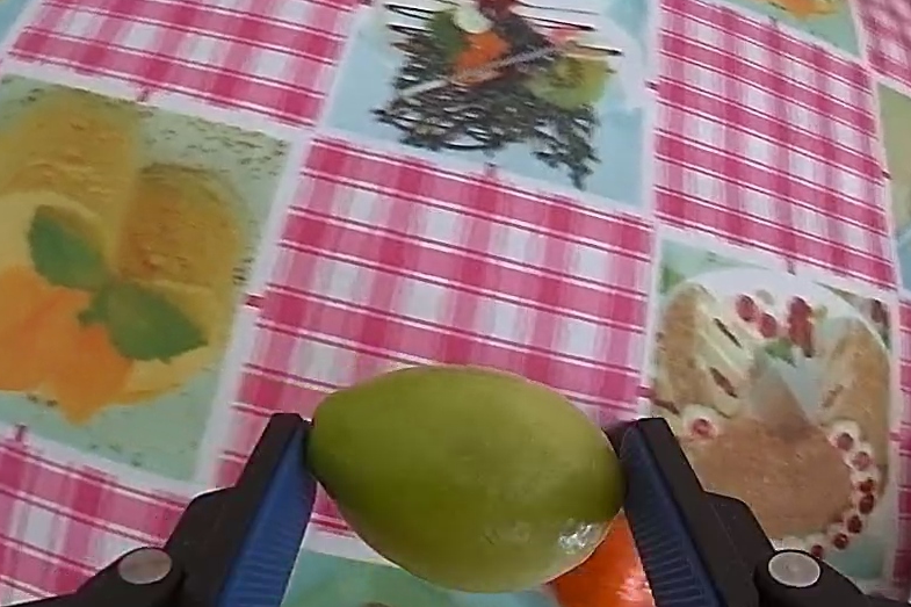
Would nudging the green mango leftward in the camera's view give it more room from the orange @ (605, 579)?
yes
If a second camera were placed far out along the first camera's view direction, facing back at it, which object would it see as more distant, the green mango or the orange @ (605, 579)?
the green mango
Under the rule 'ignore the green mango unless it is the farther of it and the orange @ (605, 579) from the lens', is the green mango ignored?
yes
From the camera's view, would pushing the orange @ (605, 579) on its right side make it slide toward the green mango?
yes
